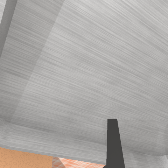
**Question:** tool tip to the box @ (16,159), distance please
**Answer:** The box @ (16,159) lies roughly 17.1 centimetres from the fingertips.

